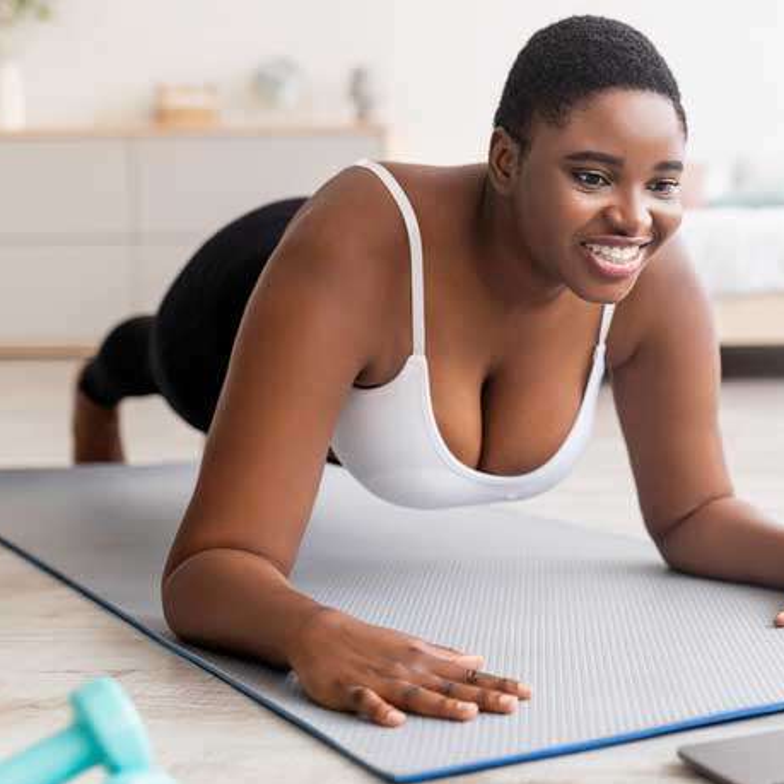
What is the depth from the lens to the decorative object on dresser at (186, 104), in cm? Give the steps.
Opposite edges: (152, 106), (220, 106)
Real size across the view ≈ 28.0 cm
Size in pixels = 220 - 152 = 68 px
Focal length ≈ 1560 px
Distance = focal length × real size / size in pixels = 1560 × 28.0 / 68 = 642.4 cm
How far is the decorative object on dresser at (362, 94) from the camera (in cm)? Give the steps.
Opposite edges: (357, 65), (366, 125)
Real size across the view ≈ 25.2 cm
Size in pixels = √((366 - 357)² + (125 - 65)²) = 61 px
Distance = focal length × real size / size in pixels = 1560 × 25.2 / 61 = 644.5 cm
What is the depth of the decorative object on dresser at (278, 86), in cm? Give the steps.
Opposite edges: (276, 57), (276, 109)
Real size across the view ≈ 21.8 cm
Size in pixels = 109 - 57 = 52 px
Distance = focal length × real size / size in pixels = 1560 × 21.8 / 52 = 654.0 cm
